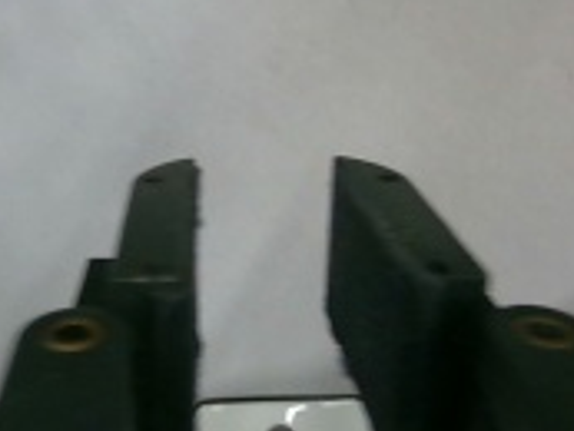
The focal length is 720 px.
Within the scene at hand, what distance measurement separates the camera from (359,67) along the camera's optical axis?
18.0 cm

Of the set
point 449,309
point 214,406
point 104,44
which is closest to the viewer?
point 449,309

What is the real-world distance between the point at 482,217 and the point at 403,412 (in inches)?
4.04

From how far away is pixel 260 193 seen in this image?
16.7 centimetres

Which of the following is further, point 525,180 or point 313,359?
point 525,180

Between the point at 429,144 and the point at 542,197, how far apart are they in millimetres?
30

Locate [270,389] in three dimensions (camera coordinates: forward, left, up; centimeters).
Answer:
(15.7, 0.4, -3.7)

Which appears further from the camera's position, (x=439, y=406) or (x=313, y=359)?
(x=313, y=359)

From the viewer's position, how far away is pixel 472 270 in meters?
0.08

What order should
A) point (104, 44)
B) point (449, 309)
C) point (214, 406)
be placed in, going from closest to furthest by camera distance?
1. point (449, 309)
2. point (214, 406)
3. point (104, 44)

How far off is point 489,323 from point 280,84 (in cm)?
11.1

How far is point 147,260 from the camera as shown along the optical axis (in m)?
0.08

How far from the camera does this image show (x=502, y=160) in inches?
7.14

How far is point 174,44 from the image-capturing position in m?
0.17

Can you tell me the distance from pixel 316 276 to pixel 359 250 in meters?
0.07

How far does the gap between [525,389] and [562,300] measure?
4.61 inches

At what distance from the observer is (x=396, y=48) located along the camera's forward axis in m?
0.18

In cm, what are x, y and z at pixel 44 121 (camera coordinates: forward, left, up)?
(16.2, 5.6, 2.2)

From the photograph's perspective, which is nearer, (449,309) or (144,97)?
(449,309)

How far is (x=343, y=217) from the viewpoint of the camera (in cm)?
9.9

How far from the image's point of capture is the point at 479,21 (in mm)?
190

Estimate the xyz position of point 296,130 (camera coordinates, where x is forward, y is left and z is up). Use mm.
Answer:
(173, -2, 20)

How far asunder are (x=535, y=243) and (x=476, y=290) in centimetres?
10.7
